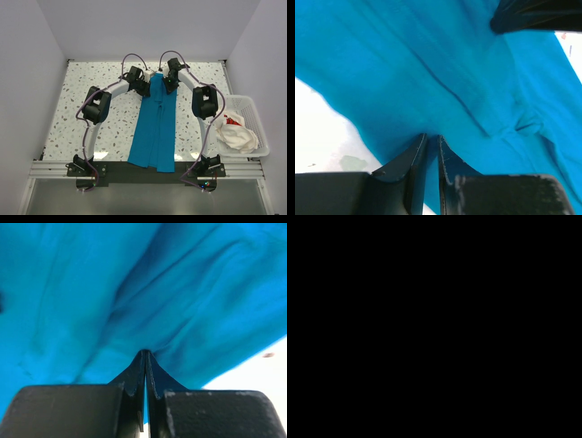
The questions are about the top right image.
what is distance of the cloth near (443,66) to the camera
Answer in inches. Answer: About 5.8 inches.
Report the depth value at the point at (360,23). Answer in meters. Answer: About 0.125 meters.
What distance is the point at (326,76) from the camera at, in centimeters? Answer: About 12.2 centimeters.
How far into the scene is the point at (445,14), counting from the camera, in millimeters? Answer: About 144 millimeters.
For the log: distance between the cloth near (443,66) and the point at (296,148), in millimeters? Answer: About 124 millimeters.
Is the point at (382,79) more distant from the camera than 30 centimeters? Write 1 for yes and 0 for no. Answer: 0
